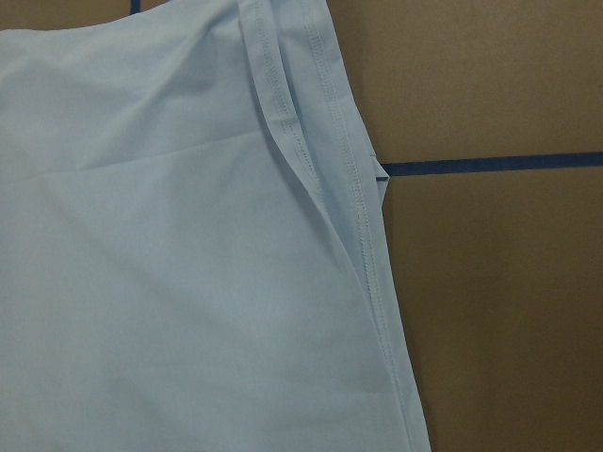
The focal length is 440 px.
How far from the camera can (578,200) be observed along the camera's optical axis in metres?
0.294

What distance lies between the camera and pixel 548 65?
12.17 inches

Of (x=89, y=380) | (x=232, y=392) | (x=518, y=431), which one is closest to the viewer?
(x=518, y=431)

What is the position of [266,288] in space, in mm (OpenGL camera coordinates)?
(-27, -48, -327)

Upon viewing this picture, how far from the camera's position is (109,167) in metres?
0.370

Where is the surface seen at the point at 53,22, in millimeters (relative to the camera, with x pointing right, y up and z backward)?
(-232, 189, -403)

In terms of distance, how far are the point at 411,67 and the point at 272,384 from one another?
0.257 m

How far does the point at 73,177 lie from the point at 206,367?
0.200 metres

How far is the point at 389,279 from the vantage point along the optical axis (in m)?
0.310

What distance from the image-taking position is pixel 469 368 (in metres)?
0.294

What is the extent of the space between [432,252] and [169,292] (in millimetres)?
203

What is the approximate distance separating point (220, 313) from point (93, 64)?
0.820 ft

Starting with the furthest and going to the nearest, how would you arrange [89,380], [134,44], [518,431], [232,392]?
[134,44] → [89,380] → [232,392] → [518,431]

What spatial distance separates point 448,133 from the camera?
12.47 inches

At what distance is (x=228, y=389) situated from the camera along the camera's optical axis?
321 mm

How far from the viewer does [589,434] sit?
275 mm

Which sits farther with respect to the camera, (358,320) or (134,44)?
(134,44)

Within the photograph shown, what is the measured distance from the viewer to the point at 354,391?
1.001 ft

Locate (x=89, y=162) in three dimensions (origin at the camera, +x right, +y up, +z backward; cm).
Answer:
(-18.3, 5.3, -37.4)

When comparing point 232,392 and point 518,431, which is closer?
point 518,431

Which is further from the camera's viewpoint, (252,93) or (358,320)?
(252,93)

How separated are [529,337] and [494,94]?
0.171 metres

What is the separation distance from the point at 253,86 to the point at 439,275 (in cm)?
20.6
